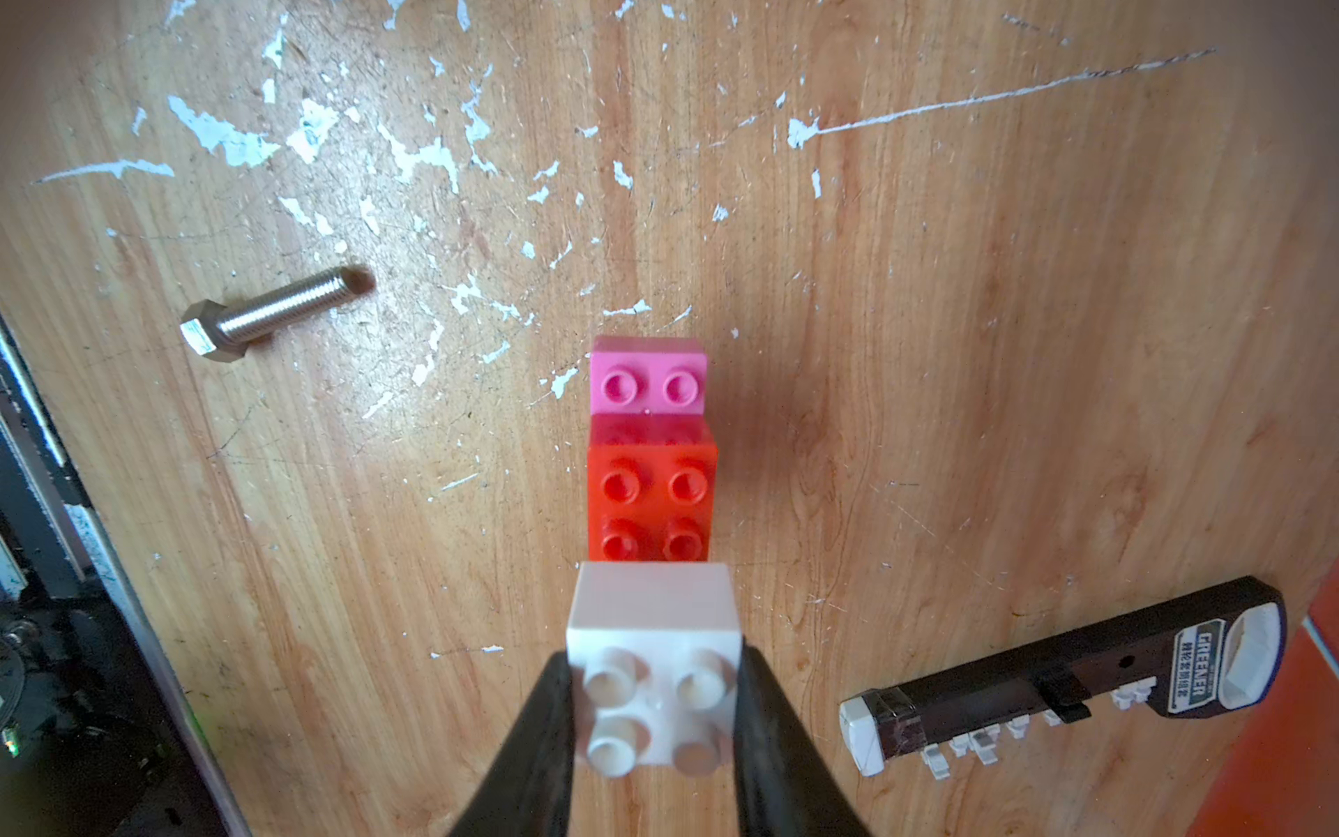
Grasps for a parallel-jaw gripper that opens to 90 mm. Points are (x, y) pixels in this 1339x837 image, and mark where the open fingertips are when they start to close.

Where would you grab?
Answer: [[554, 423], [736, 423]]

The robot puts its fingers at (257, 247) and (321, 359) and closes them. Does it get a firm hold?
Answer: Yes

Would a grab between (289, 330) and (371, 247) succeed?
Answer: No

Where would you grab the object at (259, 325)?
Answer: [[257, 262], [315, 346]]

